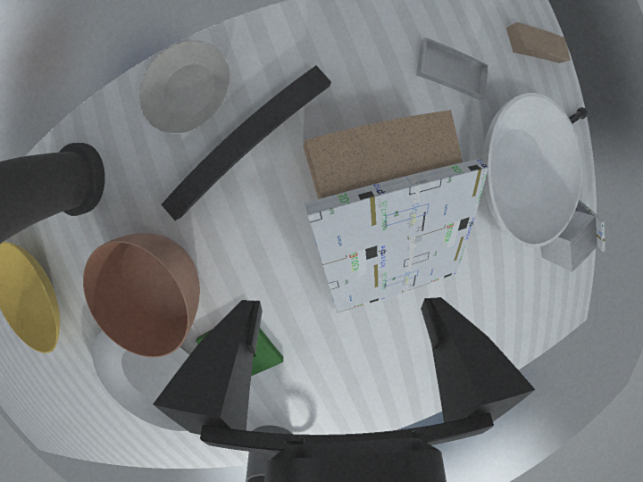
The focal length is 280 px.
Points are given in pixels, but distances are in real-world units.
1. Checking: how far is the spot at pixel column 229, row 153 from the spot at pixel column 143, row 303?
8.5 inches.
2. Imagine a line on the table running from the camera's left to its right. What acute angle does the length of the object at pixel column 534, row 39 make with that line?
10 deg.
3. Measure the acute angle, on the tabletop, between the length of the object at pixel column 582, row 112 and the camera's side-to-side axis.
30 deg.
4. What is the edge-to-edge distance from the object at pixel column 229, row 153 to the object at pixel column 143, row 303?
0.8 inches.
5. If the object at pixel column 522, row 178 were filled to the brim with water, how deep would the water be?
1.7 inches.
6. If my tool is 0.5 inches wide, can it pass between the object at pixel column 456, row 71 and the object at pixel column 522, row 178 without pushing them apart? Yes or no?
Yes.
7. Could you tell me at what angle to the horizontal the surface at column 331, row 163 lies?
0 deg.
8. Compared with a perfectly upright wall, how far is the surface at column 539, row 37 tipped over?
90 deg.
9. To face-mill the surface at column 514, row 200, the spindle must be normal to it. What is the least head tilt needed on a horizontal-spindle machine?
90 deg.
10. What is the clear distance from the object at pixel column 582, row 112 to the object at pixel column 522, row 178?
1.9 inches.
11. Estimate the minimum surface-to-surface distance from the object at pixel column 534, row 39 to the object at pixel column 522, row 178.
2.9 inches.
